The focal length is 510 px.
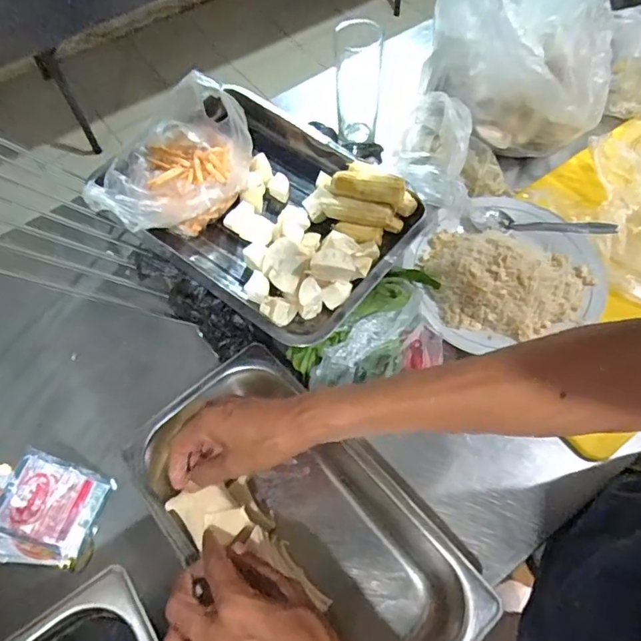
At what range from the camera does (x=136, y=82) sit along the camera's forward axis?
2030 millimetres

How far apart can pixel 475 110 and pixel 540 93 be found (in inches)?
3.48

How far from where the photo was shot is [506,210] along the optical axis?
2.074 ft

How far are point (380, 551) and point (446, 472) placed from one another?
3.96 inches

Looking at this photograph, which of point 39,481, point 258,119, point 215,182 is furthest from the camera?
point 258,119

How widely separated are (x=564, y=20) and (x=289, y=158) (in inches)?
15.04

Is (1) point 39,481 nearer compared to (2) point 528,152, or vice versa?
(1) point 39,481

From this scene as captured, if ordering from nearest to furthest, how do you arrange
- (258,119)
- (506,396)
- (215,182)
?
1. (506,396)
2. (215,182)
3. (258,119)

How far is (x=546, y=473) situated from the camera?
0.506 meters

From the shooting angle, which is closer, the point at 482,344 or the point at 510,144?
the point at 482,344

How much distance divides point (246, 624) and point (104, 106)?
2.187 meters

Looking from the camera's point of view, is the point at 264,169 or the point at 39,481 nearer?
the point at 39,481

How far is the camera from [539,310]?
548mm

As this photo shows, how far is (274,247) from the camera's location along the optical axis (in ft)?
1.807

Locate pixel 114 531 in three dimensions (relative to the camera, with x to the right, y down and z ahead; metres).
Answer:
(-0.203, 0.208, 0.505)

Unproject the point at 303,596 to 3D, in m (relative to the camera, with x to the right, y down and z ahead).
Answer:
(-0.012, 0.200, 0.370)

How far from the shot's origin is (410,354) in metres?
0.533

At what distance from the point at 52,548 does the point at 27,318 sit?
0.266 meters

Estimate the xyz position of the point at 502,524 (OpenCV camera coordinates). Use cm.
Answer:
(17.4, 19.5, 48.9)

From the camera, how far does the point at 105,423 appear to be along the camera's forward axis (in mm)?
583

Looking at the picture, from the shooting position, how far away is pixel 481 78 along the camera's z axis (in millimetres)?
626

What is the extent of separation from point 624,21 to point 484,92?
0.233 m

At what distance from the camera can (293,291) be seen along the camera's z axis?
0.522m
